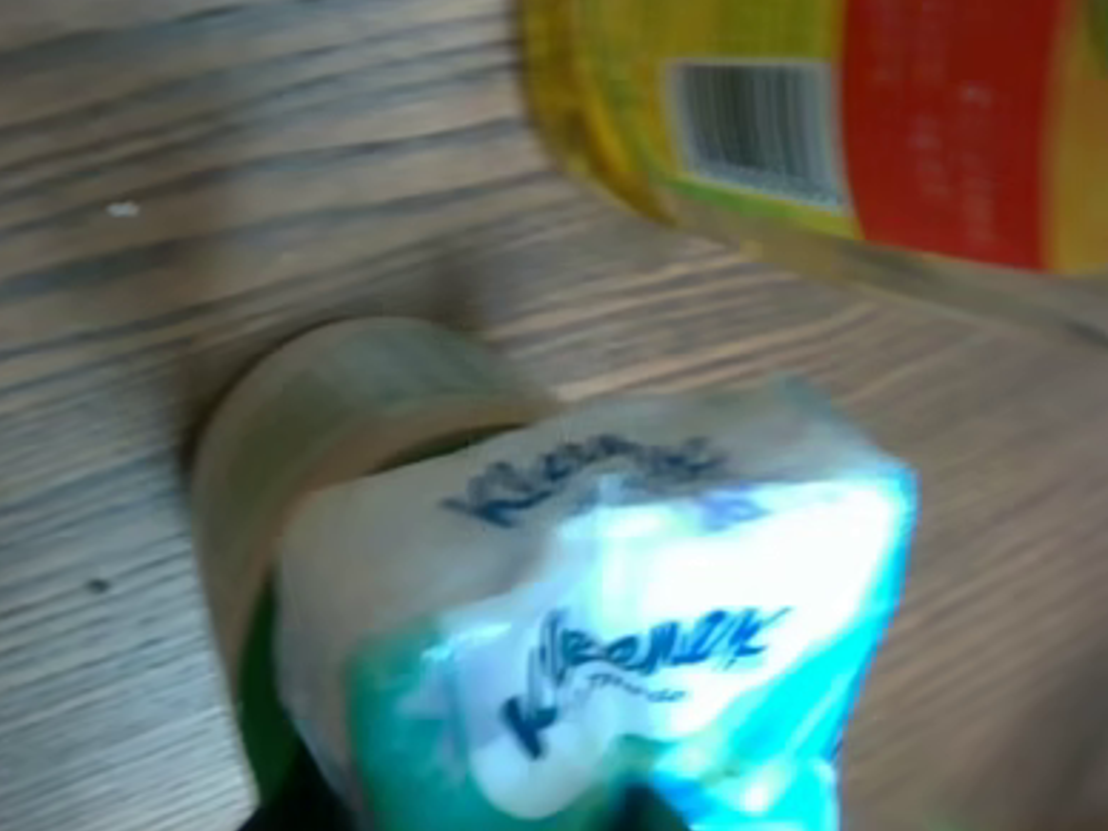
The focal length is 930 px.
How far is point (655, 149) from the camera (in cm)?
12.9
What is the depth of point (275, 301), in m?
0.157
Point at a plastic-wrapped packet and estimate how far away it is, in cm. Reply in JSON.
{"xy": [583, 601], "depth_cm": 6.9}
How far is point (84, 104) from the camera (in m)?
0.135
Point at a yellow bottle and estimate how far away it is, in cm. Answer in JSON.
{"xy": [1052, 158], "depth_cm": 7.3}
